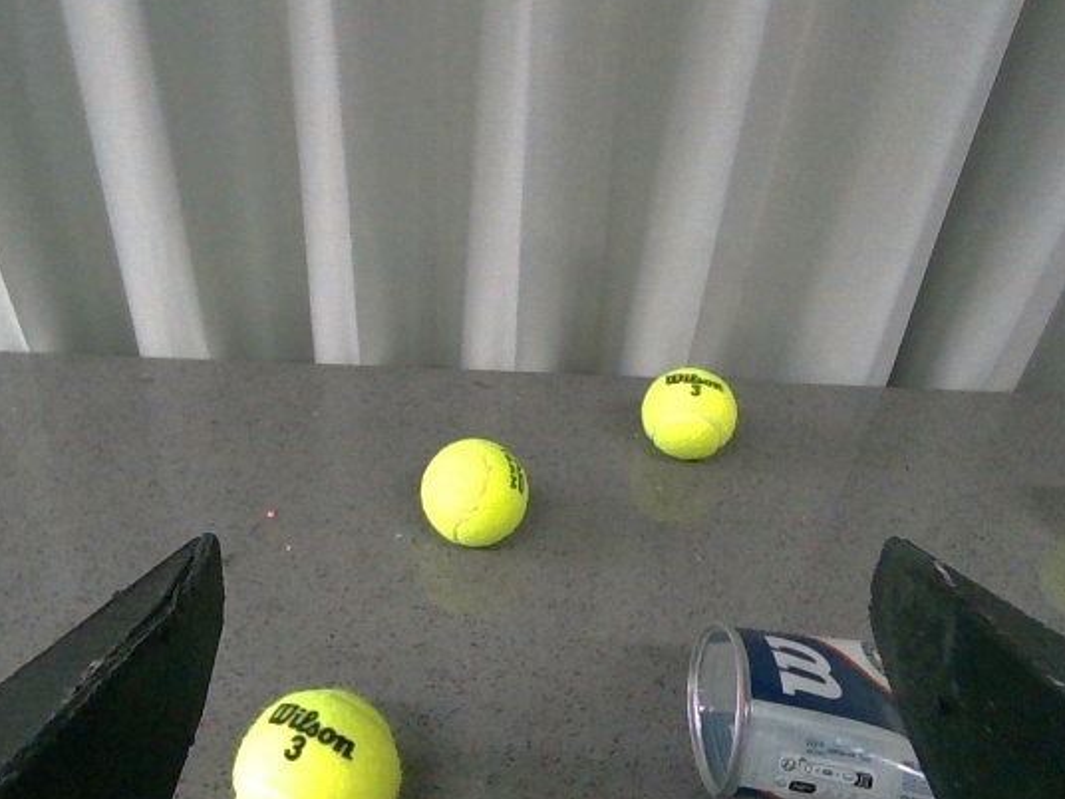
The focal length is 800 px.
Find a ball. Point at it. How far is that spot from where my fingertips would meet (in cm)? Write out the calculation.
Where the fingertips would meet: pixel (537, 570), depth ≈ 10.2 cm
Ball: pixel (316, 764), depth ≈ 30.8 cm
Ahead = object depth − fingertip depth = 30.8 − 10.2 = 20.6 cm
Right of the fingertips ≈ -6.8 cm
Down from the fingertips ≈ 12.0 cm
Total distance = √(ahead² + right² + down²) = √(20.6² + (-6.8)² + 12.0²) = 24.8 cm
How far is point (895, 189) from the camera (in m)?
0.628
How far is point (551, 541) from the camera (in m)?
0.518
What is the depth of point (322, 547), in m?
0.502
